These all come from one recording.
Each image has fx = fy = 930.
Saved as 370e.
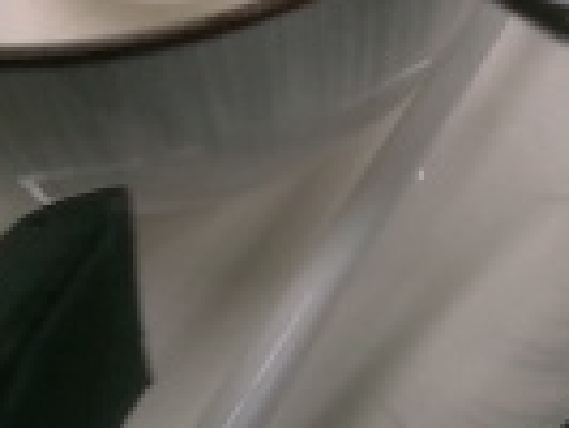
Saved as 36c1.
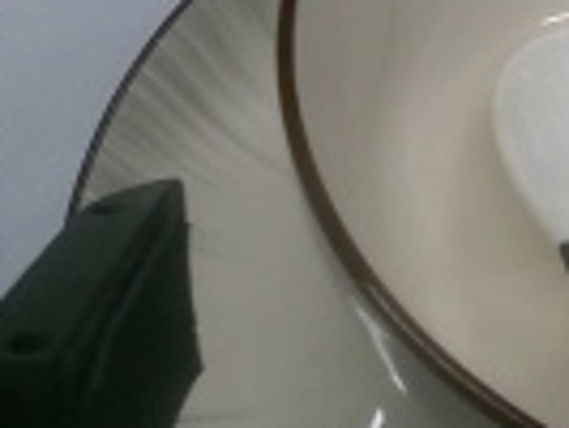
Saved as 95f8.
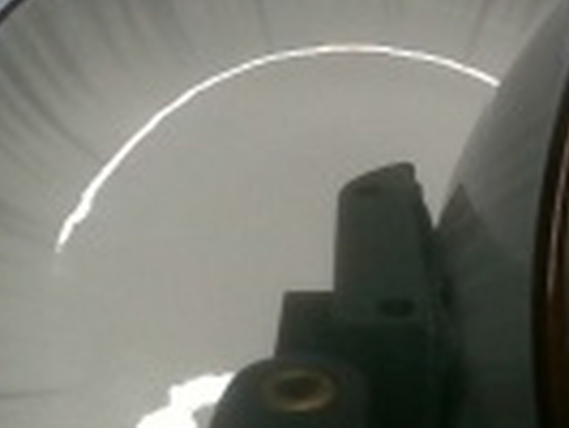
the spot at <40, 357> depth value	16.4 cm
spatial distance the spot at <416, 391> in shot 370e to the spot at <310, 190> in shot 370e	3.9 cm
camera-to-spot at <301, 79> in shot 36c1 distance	10.9 cm
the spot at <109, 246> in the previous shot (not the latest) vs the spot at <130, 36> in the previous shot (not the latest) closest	the spot at <109, 246> in the previous shot (not the latest)
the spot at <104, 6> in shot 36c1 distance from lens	20.7 cm
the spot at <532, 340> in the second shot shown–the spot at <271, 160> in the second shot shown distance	5.6 cm
